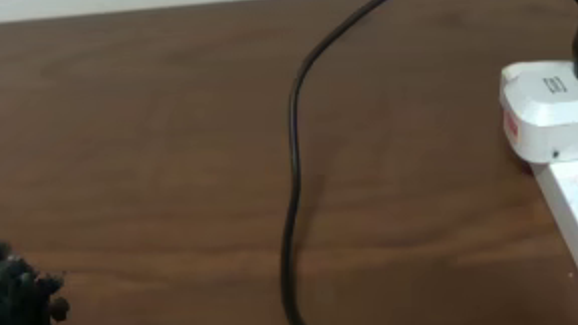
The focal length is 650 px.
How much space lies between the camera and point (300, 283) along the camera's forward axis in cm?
32.9

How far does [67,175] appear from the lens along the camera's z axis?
438 mm

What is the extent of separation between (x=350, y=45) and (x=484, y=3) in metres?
0.131

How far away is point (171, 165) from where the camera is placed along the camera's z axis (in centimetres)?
42.6

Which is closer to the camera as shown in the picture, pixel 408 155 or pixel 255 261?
pixel 255 261

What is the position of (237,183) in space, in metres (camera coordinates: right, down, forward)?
(-0.029, 0.012, 0.400)

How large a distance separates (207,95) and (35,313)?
0.395 metres

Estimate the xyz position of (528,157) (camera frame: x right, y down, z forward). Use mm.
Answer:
(126, -2, 334)

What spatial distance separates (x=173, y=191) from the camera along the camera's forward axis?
40.5cm

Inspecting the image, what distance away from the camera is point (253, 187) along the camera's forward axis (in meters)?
0.396

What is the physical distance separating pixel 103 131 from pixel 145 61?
0.099 m

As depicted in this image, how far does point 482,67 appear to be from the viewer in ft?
1.507

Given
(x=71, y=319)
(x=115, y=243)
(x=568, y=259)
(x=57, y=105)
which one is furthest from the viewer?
(x=57, y=105)

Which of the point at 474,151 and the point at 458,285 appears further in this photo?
the point at 474,151

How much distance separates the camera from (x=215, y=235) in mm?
368

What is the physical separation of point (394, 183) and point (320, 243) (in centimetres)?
5.9

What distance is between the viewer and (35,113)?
507 mm

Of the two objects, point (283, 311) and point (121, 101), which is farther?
point (121, 101)

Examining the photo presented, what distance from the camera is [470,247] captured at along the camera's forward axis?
1.073 feet

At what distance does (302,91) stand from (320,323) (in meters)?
0.208

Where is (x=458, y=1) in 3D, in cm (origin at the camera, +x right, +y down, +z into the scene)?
(15.1, -14.3, 55.5)

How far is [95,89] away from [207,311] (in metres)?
0.262

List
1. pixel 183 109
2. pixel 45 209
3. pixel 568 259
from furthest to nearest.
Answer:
pixel 183 109, pixel 45 209, pixel 568 259
